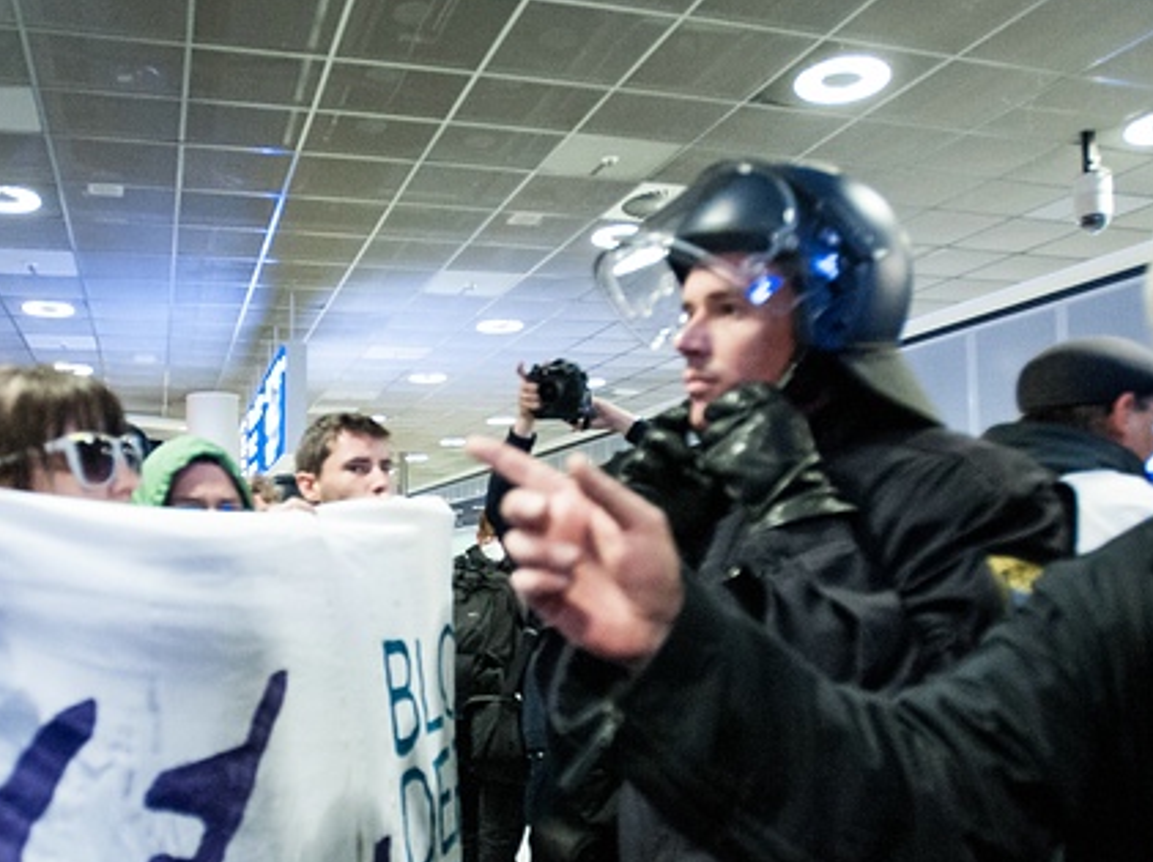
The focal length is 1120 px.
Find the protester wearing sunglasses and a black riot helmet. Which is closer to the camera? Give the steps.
Protester wearing sunglasses: pixel (36, 433), depth ≈ 120.7 cm
Black riot helmet: pixel (770, 253), depth ≈ 108.1 cm
Comparison: 108.1 < 120.7
Closer: black riot helmet
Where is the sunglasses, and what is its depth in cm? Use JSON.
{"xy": [80, 455], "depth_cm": 122.0}
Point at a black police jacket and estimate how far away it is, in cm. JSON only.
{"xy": [987, 742], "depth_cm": 74.4}
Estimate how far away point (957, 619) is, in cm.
91.8
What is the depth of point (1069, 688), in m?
0.732
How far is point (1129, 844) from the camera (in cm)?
72.1
